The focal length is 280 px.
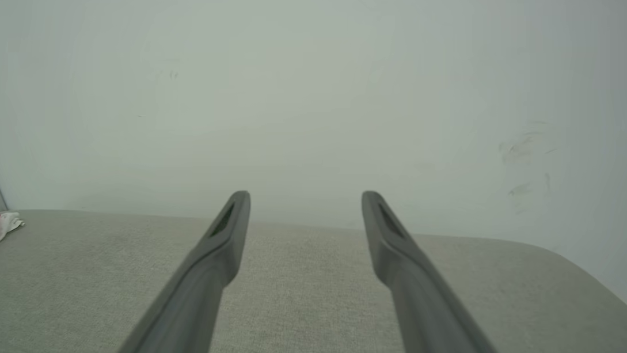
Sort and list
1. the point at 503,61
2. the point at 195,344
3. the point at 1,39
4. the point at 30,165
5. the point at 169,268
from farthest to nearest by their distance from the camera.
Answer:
the point at 30,165 > the point at 1,39 > the point at 503,61 > the point at 169,268 > the point at 195,344

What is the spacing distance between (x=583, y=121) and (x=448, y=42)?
311 millimetres

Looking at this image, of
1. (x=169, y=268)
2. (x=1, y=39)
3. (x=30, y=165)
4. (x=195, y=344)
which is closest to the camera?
(x=195, y=344)

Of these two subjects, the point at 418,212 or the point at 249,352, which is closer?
the point at 249,352

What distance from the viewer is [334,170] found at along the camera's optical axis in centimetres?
63.3

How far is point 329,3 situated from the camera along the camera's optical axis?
52.5 centimetres

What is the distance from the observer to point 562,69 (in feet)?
1.71

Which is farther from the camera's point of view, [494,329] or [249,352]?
[494,329]

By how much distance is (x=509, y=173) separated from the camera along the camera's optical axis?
594mm

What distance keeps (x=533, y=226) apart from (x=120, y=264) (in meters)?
0.80

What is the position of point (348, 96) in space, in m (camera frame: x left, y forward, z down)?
(-0.071, 0.577, -0.163)

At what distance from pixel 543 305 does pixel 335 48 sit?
1.677 ft

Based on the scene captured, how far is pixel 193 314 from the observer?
2.53 inches

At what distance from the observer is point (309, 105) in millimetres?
591

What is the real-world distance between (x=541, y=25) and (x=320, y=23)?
15.54 inches

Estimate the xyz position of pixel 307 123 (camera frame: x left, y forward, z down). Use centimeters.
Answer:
(1.5, 60.4, -11.4)

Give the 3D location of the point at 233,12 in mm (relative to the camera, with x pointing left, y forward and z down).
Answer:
(158, 547, -324)

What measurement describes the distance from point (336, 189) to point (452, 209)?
0.26 meters

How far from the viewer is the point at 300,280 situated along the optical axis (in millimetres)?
337

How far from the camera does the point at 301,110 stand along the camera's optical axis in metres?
0.60

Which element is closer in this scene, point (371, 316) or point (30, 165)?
point (371, 316)

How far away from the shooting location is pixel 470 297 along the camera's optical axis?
323 mm

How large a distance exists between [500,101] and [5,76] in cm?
115.0
